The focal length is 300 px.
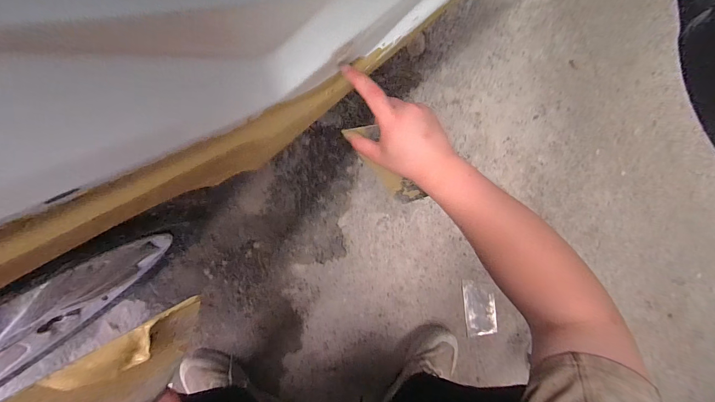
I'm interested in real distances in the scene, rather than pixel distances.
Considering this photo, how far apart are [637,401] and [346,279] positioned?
52.5 cm

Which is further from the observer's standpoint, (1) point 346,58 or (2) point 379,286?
(2) point 379,286

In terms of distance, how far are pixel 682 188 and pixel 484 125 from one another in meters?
0.525

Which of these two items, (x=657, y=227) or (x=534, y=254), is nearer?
(x=534, y=254)

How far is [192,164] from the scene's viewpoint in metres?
0.216

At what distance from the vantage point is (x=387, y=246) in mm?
708

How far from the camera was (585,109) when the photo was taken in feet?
2.337

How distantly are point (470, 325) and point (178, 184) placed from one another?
0.741 m

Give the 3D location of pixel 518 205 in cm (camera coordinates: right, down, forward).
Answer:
(18.9, 0.5, 35.7)

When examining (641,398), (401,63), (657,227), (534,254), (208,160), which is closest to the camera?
(208,160)

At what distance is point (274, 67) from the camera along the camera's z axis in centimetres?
28.5

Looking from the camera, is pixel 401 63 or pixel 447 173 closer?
pixel 447 173

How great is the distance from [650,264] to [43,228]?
107.6cm

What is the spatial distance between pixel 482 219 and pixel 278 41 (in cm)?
29.0

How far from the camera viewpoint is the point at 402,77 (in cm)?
67.4

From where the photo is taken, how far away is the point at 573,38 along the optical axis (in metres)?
0.685

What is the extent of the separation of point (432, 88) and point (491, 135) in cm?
17.3

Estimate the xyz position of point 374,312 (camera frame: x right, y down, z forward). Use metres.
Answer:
(0.041, 0.267, 0.728)

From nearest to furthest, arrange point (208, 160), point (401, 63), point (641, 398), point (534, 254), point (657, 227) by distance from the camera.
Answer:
point (208, 160)
point (641, 398)
point (534, 254)
point (401, 63)
point (657, 227)

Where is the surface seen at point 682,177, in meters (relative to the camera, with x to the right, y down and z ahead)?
(0.789, -0.058, 0.739)

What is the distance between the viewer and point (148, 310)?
27.35 inches

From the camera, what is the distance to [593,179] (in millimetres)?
725

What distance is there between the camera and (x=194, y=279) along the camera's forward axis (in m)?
0.683
